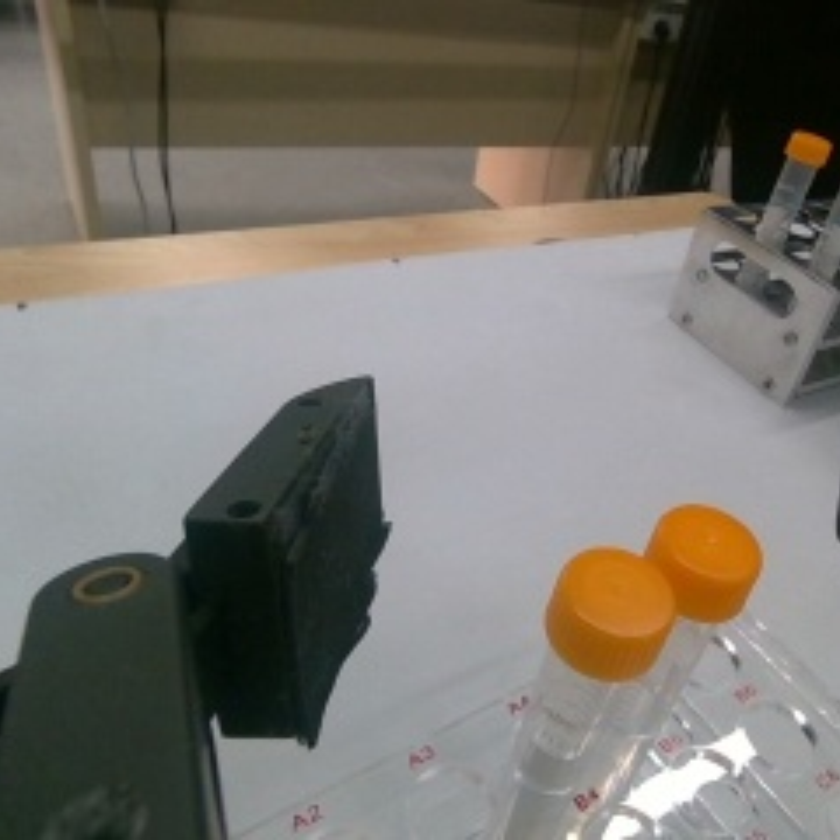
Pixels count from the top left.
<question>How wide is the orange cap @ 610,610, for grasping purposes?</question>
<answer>1.9cm</answer>
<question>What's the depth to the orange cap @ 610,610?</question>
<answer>12.5cm</answer>
